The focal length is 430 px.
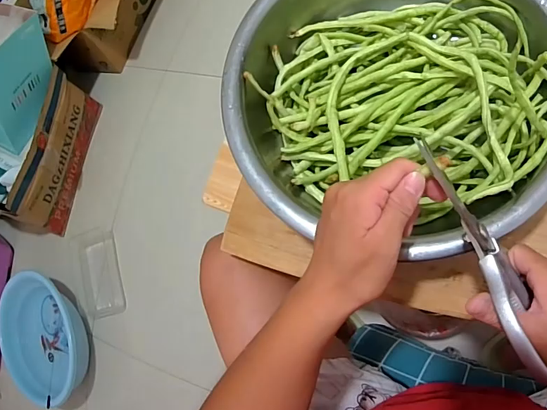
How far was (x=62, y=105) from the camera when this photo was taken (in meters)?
1.13

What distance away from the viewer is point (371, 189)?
0.27 metres

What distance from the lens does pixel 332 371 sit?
0.49 m

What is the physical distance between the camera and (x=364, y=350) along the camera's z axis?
0.69 m

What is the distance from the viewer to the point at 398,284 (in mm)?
423

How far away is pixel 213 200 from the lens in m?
0.53

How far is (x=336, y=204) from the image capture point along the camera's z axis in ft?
0.90

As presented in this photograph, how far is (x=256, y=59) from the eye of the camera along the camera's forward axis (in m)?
0.43

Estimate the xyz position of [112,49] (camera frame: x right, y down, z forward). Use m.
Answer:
(-0.555, -0.452, 1.280)

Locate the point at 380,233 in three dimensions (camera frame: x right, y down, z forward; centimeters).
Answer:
(6.5, 1.8, 26.2)

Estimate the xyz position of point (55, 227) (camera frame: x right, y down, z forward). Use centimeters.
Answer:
(-71.8, 10.4, 126.9)

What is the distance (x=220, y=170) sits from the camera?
534 mm
